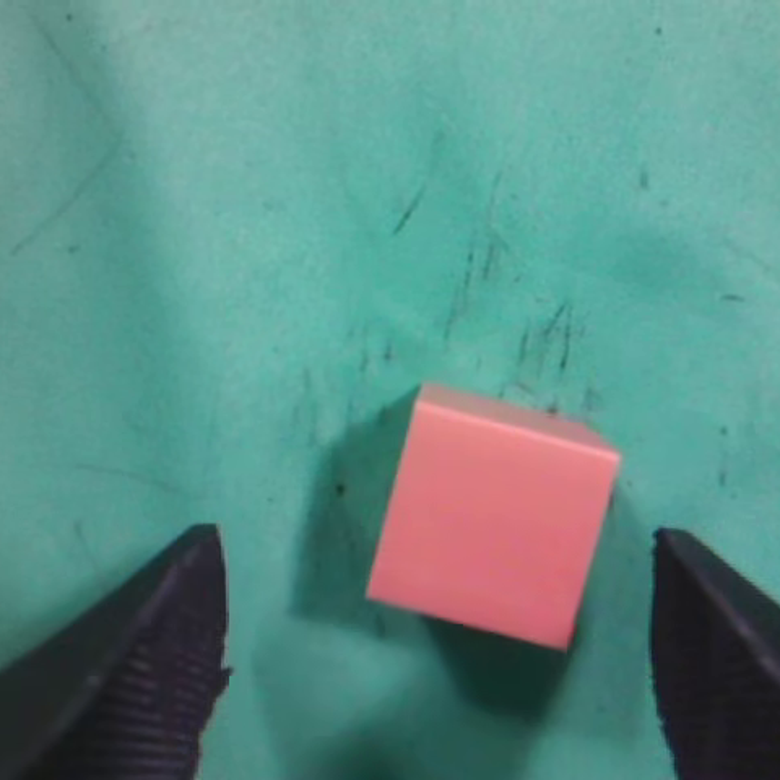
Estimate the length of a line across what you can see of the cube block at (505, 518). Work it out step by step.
True span ≈ 3.2 cm
Edge pixels: (391, 489), (597, 543)
Span in the image = √((597 - 391)² + (543 - 489)²) = 213 px
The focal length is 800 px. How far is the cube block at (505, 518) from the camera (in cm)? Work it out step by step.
Distance = focal length · true span / span in the image = 800 · 3.2 / 213 = 12.0 cm
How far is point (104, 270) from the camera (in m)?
0.147
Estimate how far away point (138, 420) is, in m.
0.148
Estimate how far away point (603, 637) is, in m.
0.112
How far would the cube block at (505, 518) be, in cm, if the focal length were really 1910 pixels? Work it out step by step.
Distance = focal length · true span / span in the image = 1910 · 3.2 / 213 = 28.7 cm
